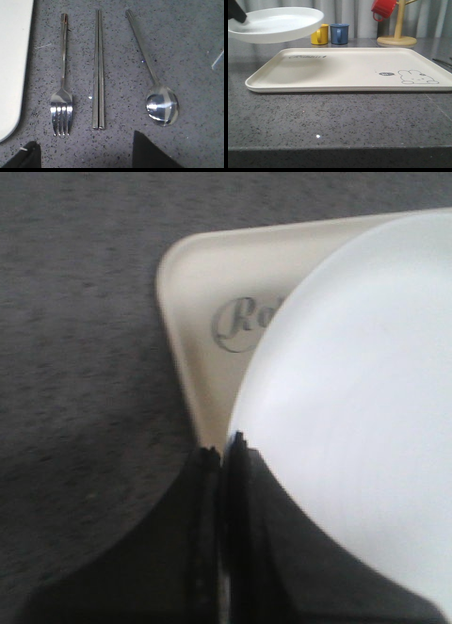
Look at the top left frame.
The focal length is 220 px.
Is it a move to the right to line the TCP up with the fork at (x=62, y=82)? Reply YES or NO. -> NO
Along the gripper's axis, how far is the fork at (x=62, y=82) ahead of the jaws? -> ~15.5 cm
